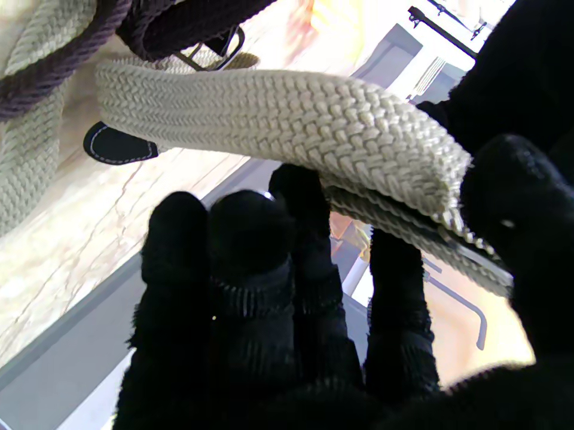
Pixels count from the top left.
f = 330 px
In this photo, of point [417, 57] and point [313, 29], the more distant one is point [417, 57].
From the viewpoint of this photo, point [537, 18] is 0.130 m away.
Point [426, 26] appears at a camera distance of 1.003 m.
From where the picture was taken, point [307, 84] is about 0.094 m away.
Relative to the camera, point [367, 273] sits at a depth of 0.474 m.
The picture puts point [97, 183] at a depth of 0.268 m.
A string stretched from point [537, 18] to point [97, 183] would measure 0.297 m.
